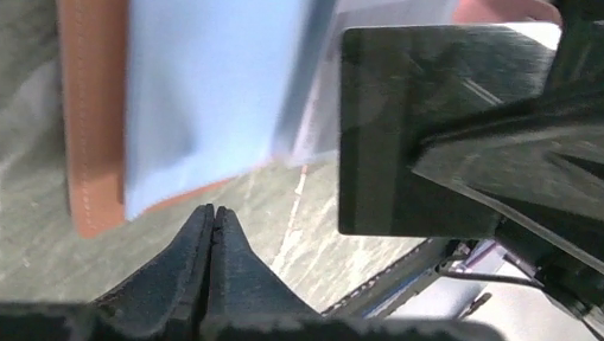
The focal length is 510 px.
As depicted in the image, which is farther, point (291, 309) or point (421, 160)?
point (421, 160)

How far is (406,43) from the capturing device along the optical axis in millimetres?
147

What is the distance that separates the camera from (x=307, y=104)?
0.177m

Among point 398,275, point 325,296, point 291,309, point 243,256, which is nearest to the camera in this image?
point 291,309

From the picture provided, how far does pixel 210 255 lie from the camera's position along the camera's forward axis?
0.104 m

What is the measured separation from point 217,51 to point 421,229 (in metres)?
0.097

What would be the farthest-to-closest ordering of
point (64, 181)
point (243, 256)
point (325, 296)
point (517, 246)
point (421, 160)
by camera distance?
point (517, 246), point (325, 296), point (421, 160), point (64, 181), point (243, 256)

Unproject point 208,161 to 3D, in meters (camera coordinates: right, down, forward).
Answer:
(-0.030, -0.003, 0.162)

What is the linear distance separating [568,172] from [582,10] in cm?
19.8

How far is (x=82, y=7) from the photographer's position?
106 millimetres

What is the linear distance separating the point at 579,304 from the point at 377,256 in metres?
0.247

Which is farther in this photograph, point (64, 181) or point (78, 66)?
point (64, 181)

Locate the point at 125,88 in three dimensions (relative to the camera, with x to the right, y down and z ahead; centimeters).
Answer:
(-4.5, -2.1, 12.5)

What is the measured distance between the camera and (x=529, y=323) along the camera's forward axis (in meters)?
1.226

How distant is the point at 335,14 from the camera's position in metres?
0.154

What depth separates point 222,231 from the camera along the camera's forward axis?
0.391 ft

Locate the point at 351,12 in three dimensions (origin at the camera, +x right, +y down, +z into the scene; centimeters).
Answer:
(1.5, -4.8, 15.7)

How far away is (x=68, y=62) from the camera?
4.42 inches

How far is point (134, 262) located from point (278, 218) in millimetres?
80

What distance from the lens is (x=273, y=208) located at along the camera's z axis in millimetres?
240

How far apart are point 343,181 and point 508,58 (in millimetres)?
62

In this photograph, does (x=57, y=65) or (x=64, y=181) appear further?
(x=64, y=181)

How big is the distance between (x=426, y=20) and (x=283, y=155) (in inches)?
2.69
